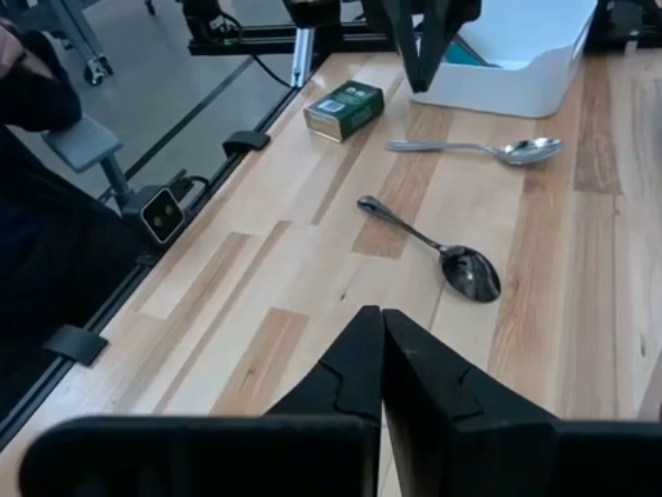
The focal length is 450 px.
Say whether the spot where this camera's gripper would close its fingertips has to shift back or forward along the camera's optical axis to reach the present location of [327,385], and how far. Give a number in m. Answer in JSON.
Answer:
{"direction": "back", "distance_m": 0.042}

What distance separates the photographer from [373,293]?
36.8 centimetres

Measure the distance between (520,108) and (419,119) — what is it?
4.42 inches

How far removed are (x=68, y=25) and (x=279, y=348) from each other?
3595 millimetres

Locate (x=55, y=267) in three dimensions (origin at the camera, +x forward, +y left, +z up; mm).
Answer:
(689, 420, -29)

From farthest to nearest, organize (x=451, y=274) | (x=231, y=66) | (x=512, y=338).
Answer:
(x=231, y=66) → (x=451, y=274) → (x=512, y=338)

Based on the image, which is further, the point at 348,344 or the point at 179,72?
the point at 179,72

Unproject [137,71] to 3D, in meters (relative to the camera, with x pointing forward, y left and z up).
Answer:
(3.366, 1.444, 1.322)

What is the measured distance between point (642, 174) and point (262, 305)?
0.362m

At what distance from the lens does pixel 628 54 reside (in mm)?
543

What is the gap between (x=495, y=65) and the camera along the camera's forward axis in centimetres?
56.1

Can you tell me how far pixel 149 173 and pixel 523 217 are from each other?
7.364 ft

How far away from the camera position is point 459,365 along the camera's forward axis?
7.3cm

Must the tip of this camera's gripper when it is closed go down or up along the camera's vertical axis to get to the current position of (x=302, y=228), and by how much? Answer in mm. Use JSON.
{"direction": "up", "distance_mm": 38}

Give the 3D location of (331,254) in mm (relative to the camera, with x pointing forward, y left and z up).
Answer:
(407, -1, -6)

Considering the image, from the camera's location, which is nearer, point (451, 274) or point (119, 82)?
point (451, 274)

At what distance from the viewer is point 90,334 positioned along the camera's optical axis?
387 mm

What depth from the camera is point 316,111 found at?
53.2 centimetres

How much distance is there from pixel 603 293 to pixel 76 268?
2.367 feet

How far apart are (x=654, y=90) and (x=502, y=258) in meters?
0.307

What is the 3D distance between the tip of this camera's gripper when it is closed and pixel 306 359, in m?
0.239

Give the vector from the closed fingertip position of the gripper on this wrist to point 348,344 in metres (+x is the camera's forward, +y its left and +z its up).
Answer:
(-0.027, 0.010, 0.001)

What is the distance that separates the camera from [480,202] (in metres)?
0.417

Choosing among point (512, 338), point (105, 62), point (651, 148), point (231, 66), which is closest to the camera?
point (512, 338)

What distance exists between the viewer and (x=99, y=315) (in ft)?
1.350

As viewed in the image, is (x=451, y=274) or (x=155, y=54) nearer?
(x=451, y=274)

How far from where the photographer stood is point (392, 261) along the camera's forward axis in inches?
15.26
